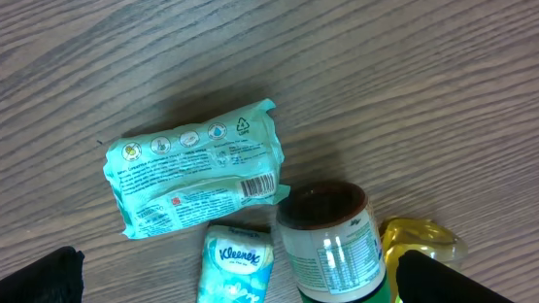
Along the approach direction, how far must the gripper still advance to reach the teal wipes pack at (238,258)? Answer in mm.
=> 105 mm.
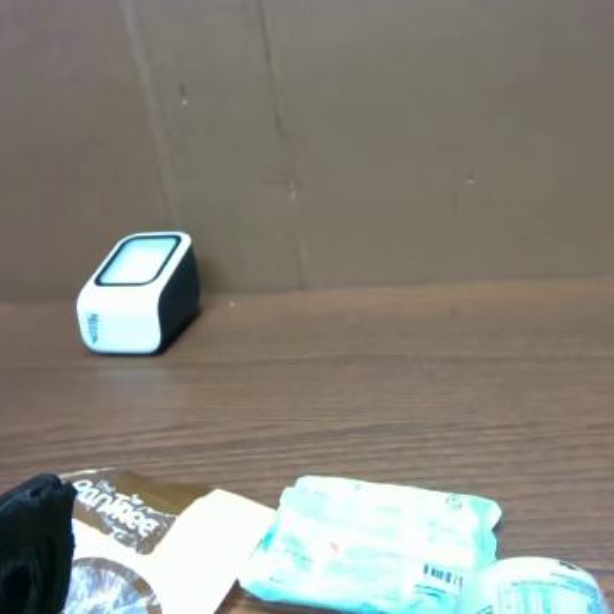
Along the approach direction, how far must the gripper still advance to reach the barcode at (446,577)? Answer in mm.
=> 113 mm.
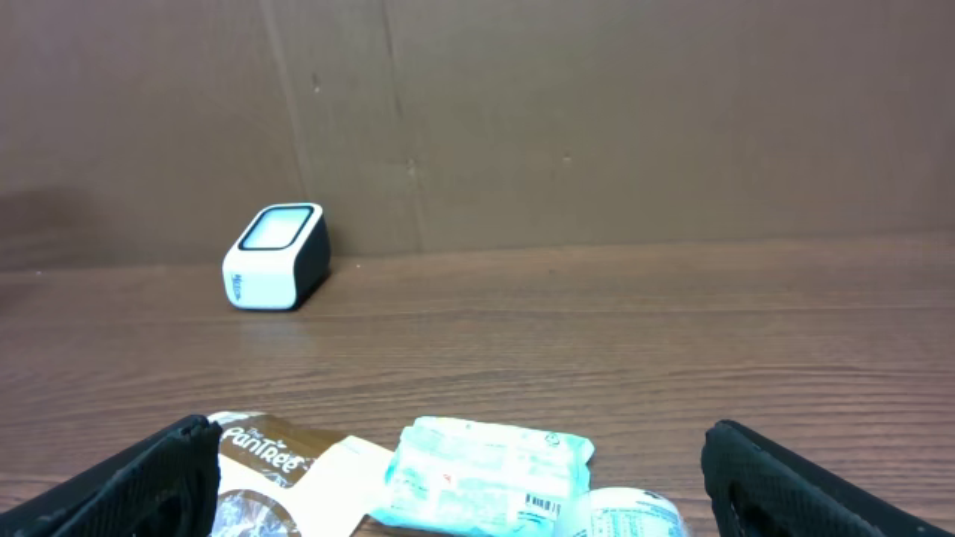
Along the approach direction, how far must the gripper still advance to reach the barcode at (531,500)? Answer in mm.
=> 117 mm.
